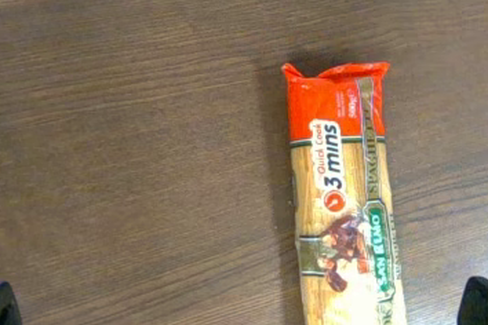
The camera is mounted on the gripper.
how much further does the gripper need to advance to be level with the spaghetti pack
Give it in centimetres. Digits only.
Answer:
21.8
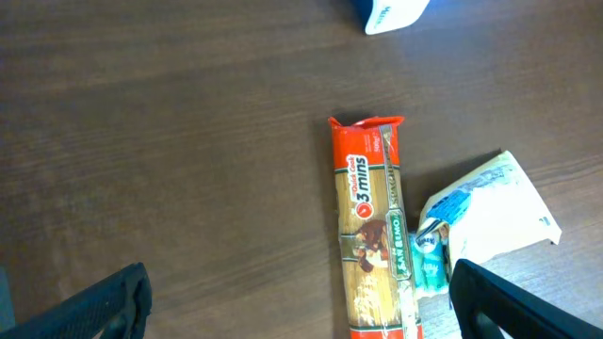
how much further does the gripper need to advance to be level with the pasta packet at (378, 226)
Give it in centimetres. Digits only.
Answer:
21.9
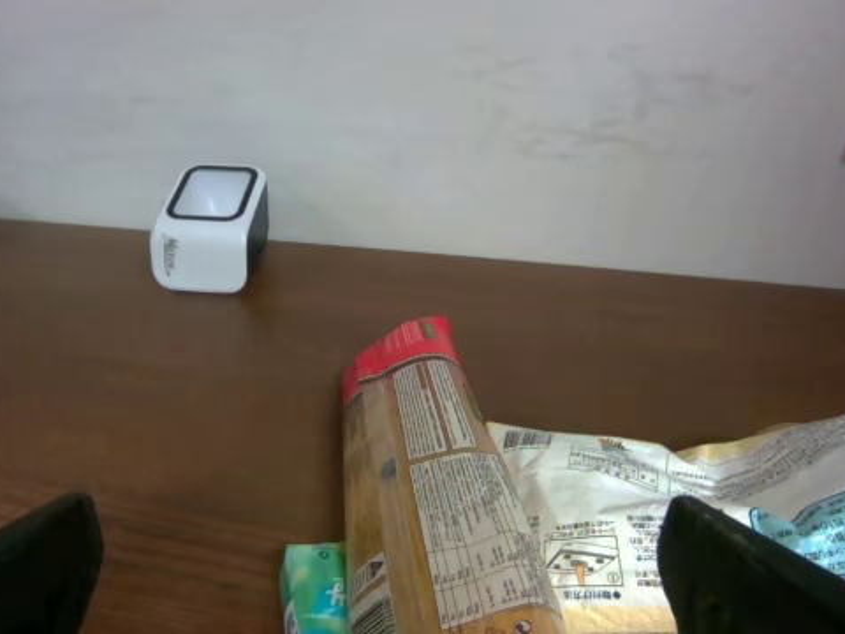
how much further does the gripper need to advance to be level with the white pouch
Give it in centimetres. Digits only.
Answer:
13.7
